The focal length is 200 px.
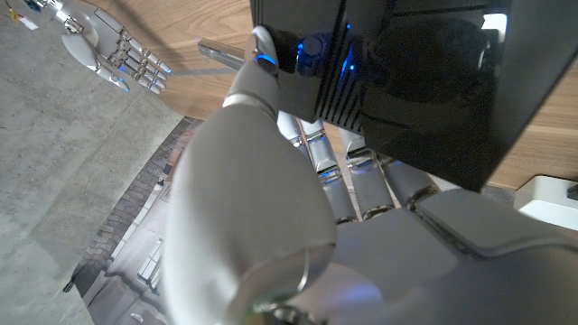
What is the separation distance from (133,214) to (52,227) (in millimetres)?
285

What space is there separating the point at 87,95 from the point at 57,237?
563 millimetres

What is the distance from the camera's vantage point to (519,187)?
1.225ft

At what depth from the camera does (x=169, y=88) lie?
32.58 inches

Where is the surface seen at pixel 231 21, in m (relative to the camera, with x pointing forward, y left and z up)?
(0.370, 0.108, 0.257)

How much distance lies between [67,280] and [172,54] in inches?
41.50

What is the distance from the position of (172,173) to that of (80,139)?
365 mm

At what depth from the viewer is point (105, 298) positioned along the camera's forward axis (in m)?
0.76

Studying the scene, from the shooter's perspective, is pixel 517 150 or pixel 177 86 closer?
pixel 517 150

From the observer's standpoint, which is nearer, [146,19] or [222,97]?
[146,19]

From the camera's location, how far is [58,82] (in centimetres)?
75.0

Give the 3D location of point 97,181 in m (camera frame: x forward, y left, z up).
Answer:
(0.900, 0.864, -0.035)

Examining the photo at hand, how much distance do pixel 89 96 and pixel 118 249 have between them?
0.59 metres

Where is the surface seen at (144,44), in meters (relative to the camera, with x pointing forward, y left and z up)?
(0.611, 0.446, 0.359)

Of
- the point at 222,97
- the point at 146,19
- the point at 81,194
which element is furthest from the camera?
the point at 81,194

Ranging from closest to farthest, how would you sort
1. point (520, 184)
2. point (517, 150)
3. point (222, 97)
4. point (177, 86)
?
1. point (517, 150)
2. point (520, 184)
3. point (222, 97)
4. point (177, 86)

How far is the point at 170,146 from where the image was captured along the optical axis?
3.179ft

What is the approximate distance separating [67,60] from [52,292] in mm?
897

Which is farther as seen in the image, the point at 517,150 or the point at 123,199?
the point at 123,199

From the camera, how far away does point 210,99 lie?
2.362 ft

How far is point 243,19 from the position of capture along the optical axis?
1.160 feet

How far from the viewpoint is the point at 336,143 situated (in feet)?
1.83

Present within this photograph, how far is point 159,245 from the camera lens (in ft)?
2.52
